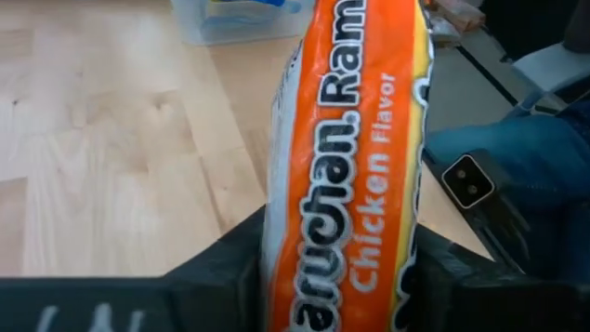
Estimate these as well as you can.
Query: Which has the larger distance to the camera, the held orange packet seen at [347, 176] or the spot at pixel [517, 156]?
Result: The spot at pixel [517, 156]
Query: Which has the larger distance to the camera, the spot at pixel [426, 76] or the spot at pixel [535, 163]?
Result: The spot at pixel [535, 163]
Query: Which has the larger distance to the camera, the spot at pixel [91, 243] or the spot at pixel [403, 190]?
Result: The spot at pixel [91, 243]
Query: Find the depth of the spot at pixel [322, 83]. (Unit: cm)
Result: 7.1 cm
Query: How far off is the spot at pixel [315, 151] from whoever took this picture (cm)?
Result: 6.8 cm
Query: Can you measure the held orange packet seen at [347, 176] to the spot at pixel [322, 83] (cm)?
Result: 2.3 cm
